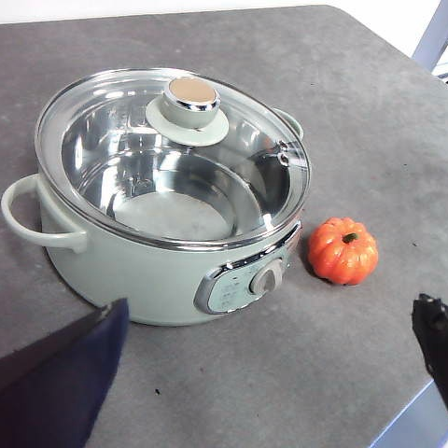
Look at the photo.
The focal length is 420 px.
gripper-frame up/down to the lid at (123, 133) = 0.6 cm up
the pot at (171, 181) fingertip range = 41.2 cm
the lid lateral displacement from the jaws = 15.6 cm to the left
the lid forward distance from tips along the approach axis = 33.6 cm
gripper tip distance to the pumpkin = 35.8 cm
